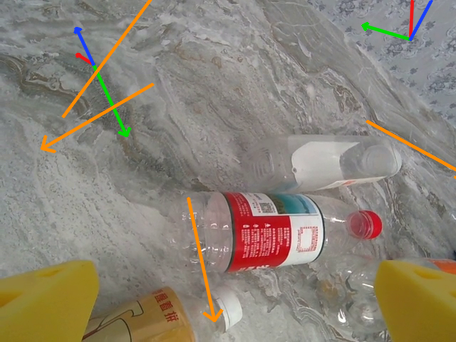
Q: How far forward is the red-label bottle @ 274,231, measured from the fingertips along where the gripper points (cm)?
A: For the fingertips to be even with the red-label bottle @ 274,231, the arm must advance 11.3 cm.
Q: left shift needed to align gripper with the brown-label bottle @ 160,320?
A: Yes
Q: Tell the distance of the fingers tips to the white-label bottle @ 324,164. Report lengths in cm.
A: The white-label bottle @ 324,164 is located 21.1 cm from the end effector's fingertips.
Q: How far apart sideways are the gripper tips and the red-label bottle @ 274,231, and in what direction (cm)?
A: Laterally, the red-label bottle @ 274,231 lies away from the gripper tips by 3.2 cm right.
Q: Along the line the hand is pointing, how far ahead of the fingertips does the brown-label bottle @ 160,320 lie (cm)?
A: To be level with the brown-label bottle @ 160,320, the gripper must still advance 4.7 cm.
